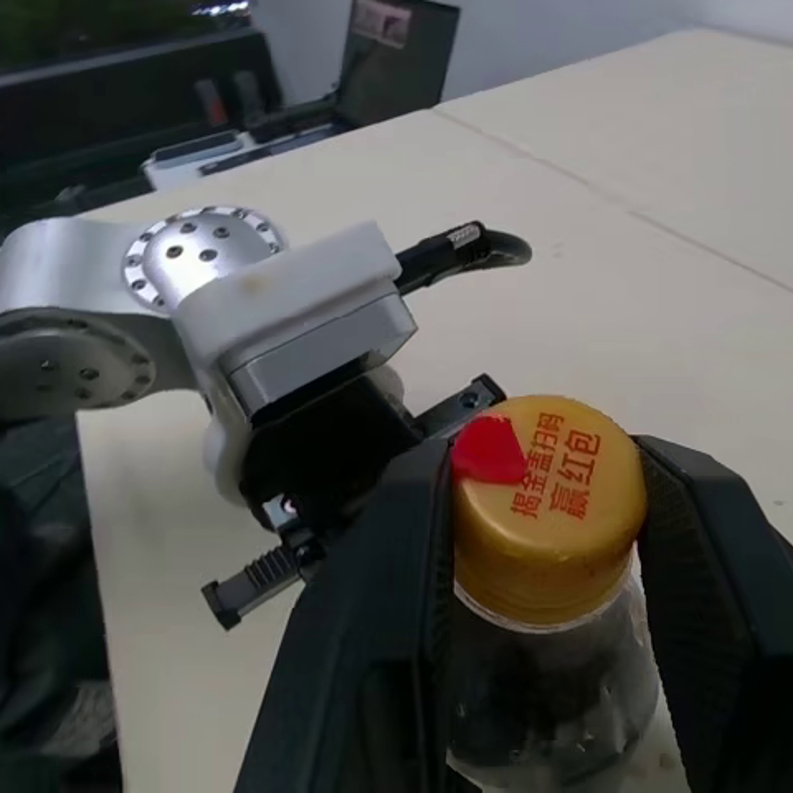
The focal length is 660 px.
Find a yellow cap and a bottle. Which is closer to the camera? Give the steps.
Yellow cap: at (542, 541), depth ≈ 8.2 cm
Bottle: at (554, 676), depth ≈ 11.0 cm
Comparison: 8.2 < 11.0
Closer to the camera: yellow cap
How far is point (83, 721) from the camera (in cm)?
90.5
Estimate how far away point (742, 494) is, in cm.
7.6
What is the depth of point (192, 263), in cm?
21.1
